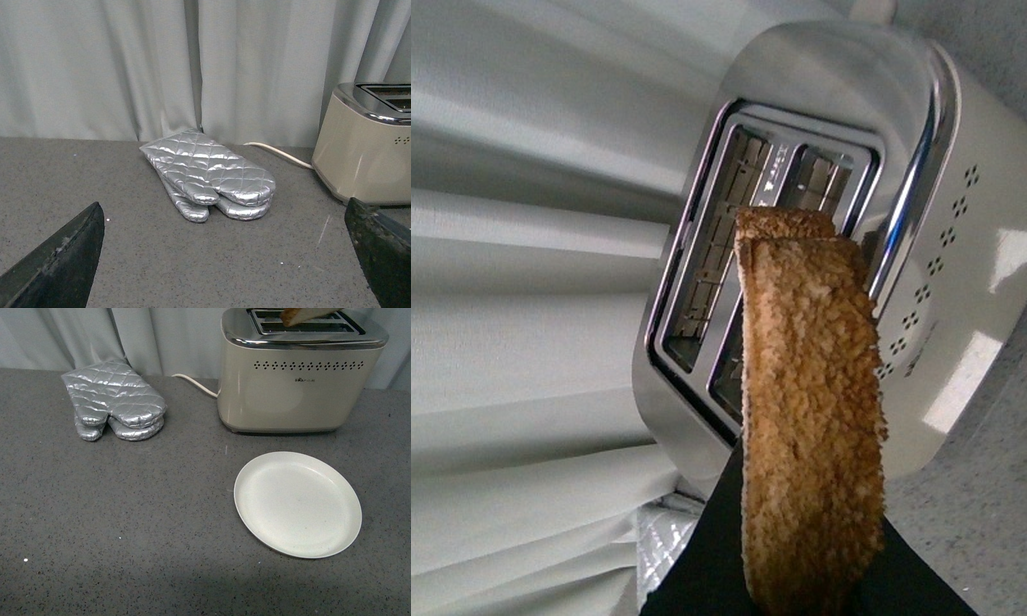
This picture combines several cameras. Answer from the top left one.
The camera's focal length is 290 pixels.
the toaster near (371,152) along-axis distance ahead of gripper: 31.3 centimetres
the toaster near (371,152) horizontal side vs hand: right
